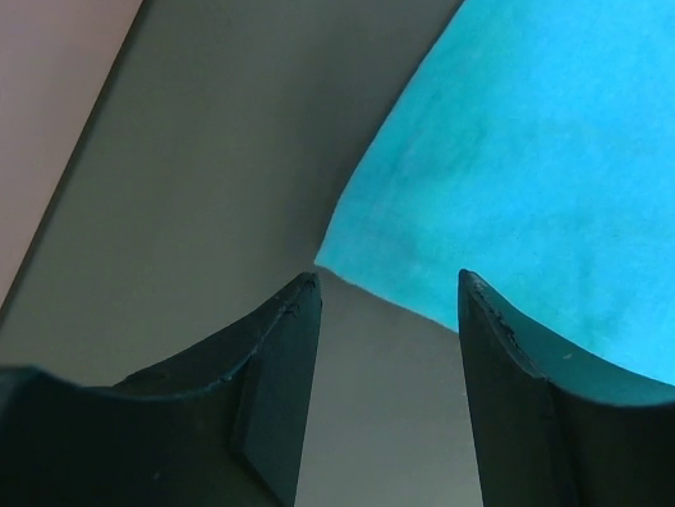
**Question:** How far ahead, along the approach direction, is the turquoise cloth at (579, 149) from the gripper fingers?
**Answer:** 60 millimetres.

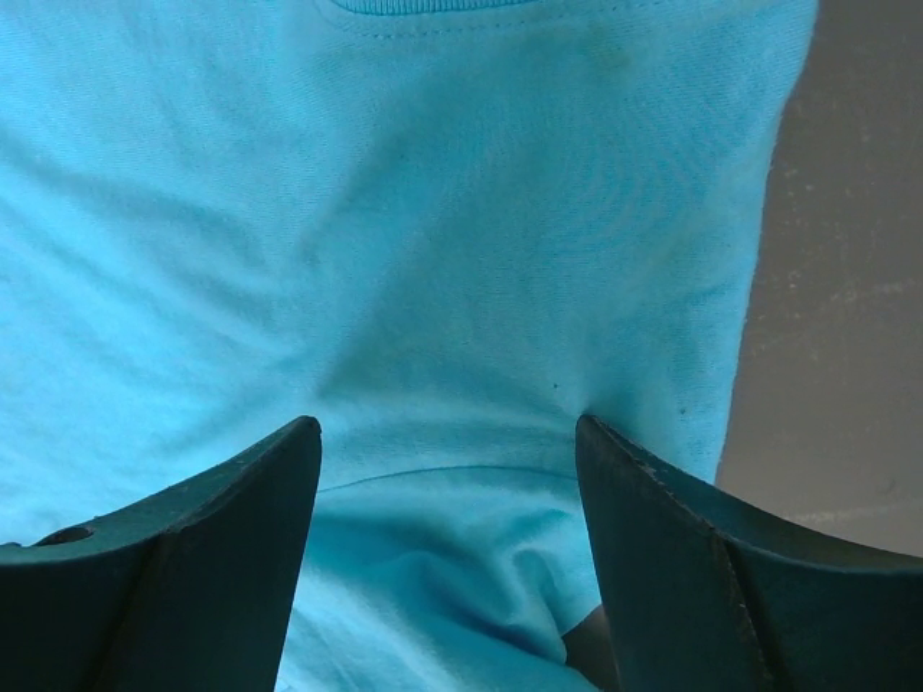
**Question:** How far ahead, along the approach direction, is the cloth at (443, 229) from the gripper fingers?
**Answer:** 29 millimetres.

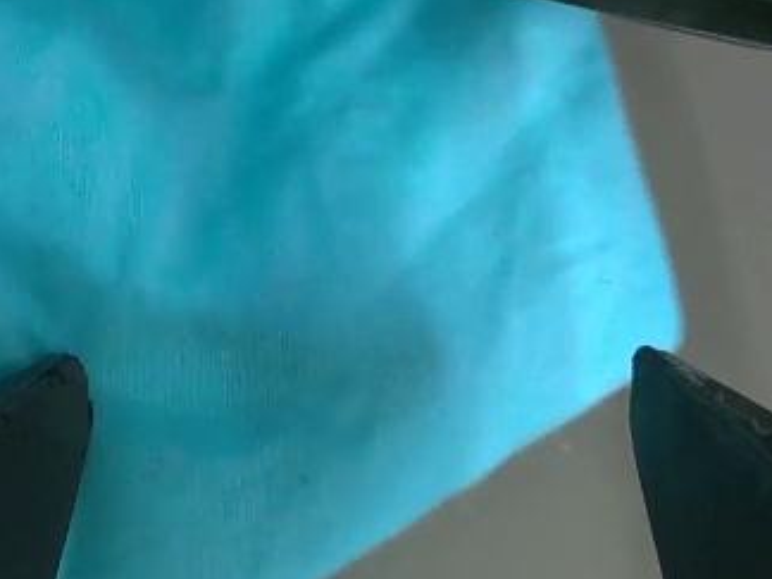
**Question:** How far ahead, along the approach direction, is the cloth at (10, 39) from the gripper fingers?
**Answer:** 49 millimetres.

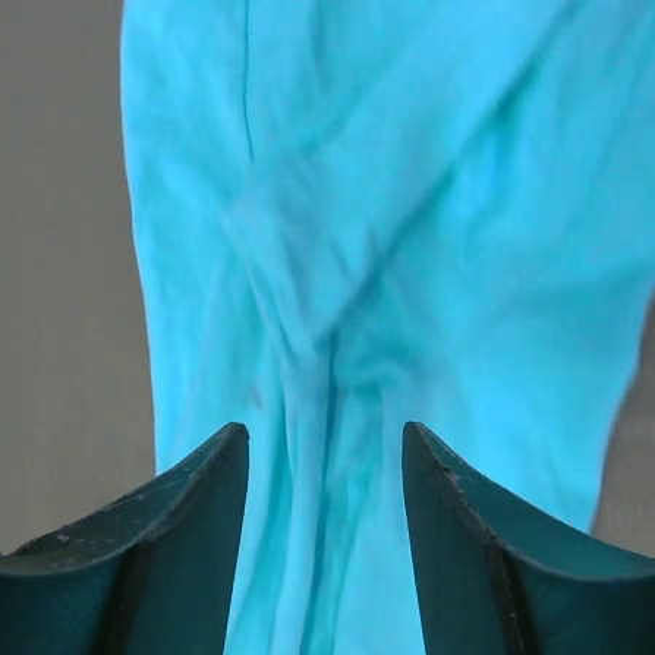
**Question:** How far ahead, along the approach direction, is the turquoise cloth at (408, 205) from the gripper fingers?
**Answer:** 105 millimetres.

